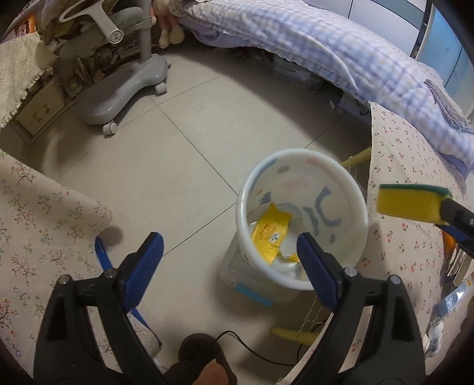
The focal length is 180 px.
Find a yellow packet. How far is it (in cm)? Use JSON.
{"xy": [271, 234], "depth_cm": 35.5}
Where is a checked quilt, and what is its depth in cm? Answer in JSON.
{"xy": [340, 50], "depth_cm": 37.5}
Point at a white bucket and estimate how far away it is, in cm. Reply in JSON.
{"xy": [349, 189], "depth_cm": 22.8}
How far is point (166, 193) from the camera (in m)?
0.550
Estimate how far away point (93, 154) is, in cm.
62.6
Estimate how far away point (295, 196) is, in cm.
34.4
